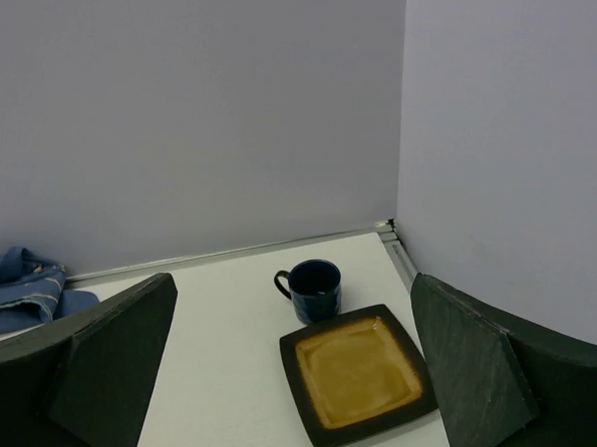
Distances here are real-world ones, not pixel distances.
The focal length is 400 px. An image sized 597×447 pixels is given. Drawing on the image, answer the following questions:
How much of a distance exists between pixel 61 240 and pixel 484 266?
0.792 m

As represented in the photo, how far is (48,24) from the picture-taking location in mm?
576

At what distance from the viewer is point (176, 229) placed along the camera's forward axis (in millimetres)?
832

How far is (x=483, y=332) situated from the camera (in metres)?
0.092

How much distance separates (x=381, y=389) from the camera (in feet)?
1.867

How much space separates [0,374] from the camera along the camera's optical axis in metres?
0.062

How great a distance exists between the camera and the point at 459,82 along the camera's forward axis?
546 mm

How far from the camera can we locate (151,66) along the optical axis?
0.633 meters

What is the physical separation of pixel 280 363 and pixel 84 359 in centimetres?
58.0

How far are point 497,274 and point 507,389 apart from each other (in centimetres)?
51.4

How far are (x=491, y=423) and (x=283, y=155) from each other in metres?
0.709

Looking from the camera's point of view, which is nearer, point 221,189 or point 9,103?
point 9,103

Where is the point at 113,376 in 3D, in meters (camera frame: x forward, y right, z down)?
(0.100, -0.048, 0.039)

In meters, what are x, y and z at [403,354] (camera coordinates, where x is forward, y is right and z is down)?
(0.606, 0.161, 0.201)

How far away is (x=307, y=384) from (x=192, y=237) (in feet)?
1.376

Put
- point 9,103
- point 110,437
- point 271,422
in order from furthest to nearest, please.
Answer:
point 9,103
point 271,422
point 110,437

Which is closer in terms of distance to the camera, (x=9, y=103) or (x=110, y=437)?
(x=110, y=437)

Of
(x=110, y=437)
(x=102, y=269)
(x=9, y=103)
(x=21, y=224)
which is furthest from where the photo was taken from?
(x=102, y=269)

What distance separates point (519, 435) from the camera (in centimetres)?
7.8

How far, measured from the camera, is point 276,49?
65.2 cm

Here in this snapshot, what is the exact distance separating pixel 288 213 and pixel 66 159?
0.437 m

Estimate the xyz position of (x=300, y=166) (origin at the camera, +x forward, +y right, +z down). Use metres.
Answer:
(0.791, 0.004, -0.113)

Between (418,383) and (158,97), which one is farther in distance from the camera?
(158,97)
